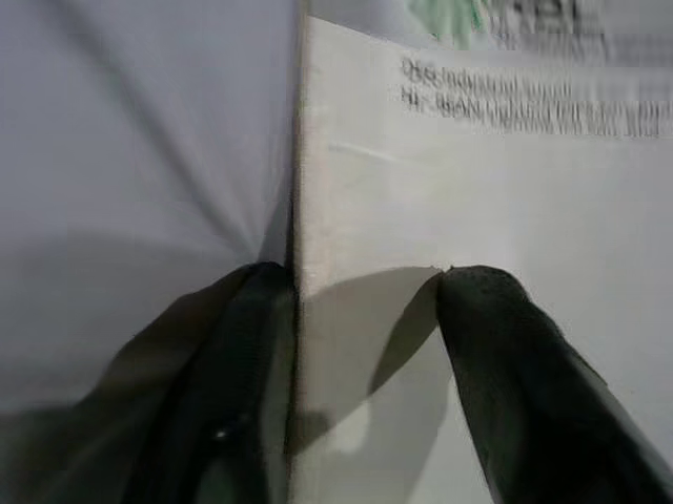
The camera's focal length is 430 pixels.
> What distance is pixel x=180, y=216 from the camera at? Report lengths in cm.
It's 9.0 cm away.
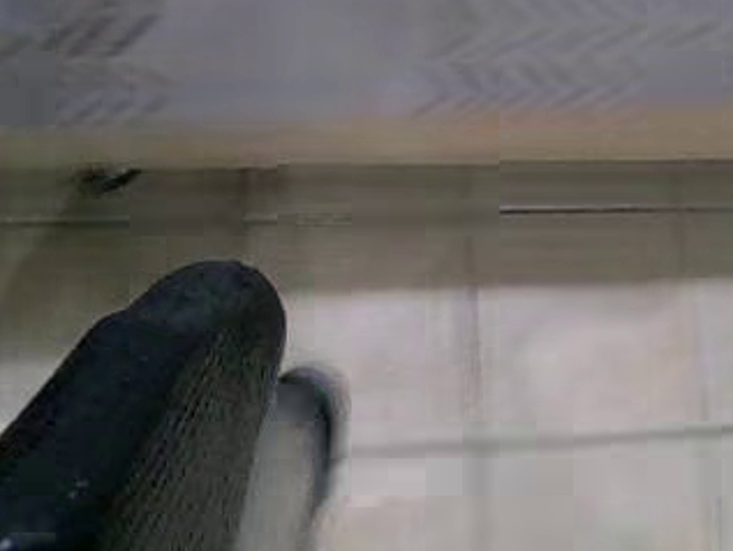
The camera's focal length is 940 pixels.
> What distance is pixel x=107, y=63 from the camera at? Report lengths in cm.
It's 45.3 cm away.
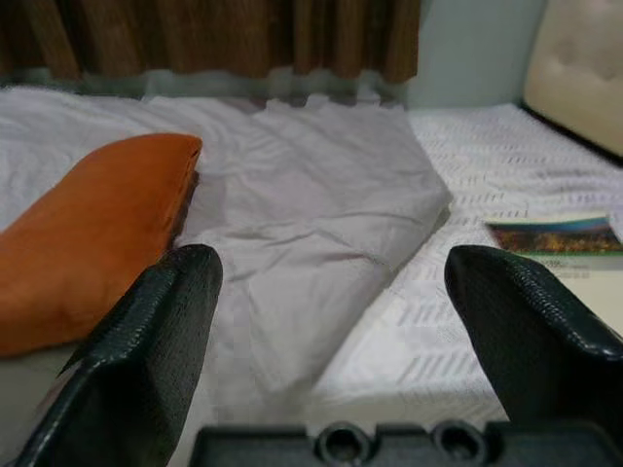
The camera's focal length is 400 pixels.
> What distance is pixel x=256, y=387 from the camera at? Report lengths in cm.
It's 40.2 cm away.
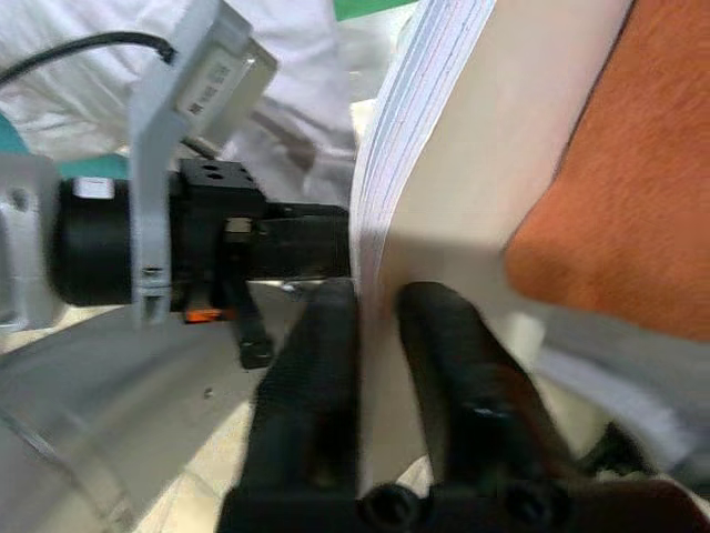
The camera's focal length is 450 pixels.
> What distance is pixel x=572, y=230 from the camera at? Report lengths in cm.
It's 11.3 cm away.
